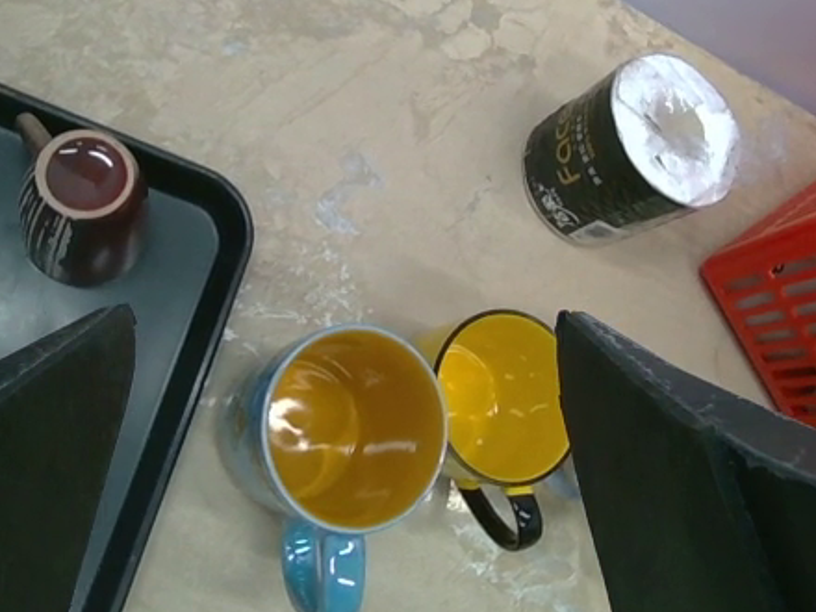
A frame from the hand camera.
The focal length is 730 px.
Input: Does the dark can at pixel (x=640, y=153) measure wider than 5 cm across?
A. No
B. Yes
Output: B
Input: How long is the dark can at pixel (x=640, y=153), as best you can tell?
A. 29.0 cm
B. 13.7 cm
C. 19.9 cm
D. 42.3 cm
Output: B
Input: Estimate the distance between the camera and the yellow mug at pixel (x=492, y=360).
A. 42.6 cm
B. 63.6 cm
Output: A
